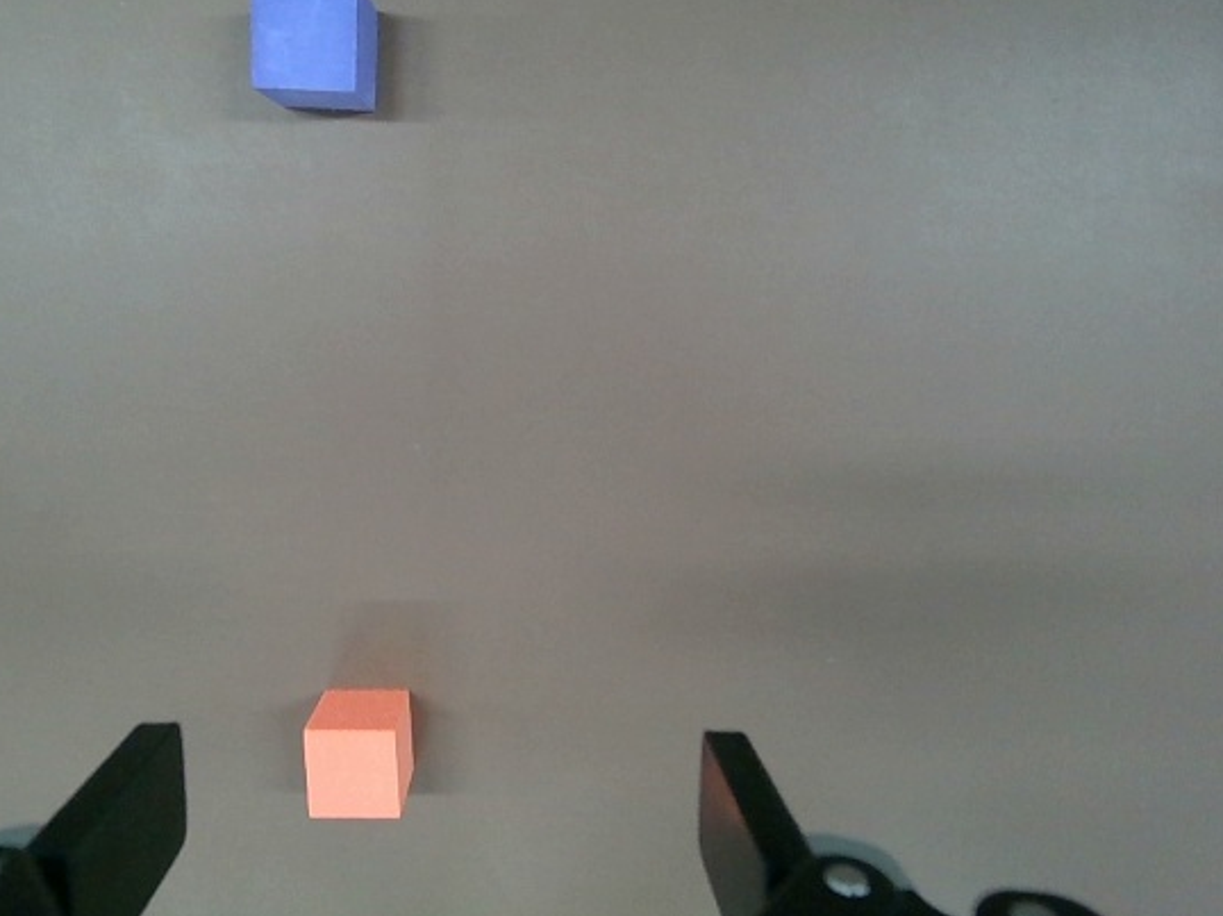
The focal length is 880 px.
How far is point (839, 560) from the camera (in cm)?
59.3
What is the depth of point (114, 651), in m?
0.623
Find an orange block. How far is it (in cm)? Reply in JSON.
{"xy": [355, 753], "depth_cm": 56.8}
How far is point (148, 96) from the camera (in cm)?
55.4
